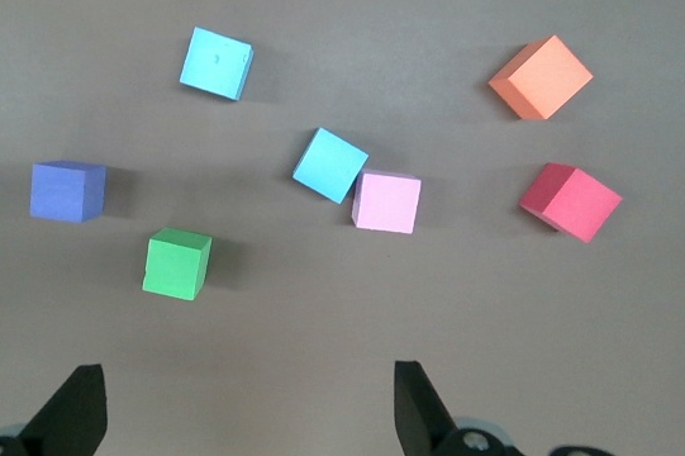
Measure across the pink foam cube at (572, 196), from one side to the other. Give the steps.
Actual span ≈ 6.5 cm
Edges: (553, 226), (588, 173)
Apparent span = √((588 - 553)² + (226 - 173)²) = 64 px
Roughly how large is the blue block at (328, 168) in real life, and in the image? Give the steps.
Actual span ≈ 6.1 cm
Edges: (316, 190), (344, 140)
Apparent span = √((344 - 316)² + (190 - 140)²) = 57 px
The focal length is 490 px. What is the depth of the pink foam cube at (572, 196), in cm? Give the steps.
Depth = focal length · actual span / apparent span = 490 · 6.5 / 64 = 49.8 cm
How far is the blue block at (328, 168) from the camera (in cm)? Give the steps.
Depth = focal length · actual span / apparent span = 490 · 6.1 / 57 = 52.4 cm
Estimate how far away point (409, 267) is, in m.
0.59
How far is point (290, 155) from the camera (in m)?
0.58
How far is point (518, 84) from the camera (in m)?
0.50
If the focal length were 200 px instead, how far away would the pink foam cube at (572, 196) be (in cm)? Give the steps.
Depth = focal length · actual span / apparent span = 200 · 6.5 / 64 = 20.3 cm
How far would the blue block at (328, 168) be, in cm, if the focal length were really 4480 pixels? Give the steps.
Depth = focal length · actual span / apparent span = 4480 · 6.1 / 57 = 479.4 cm
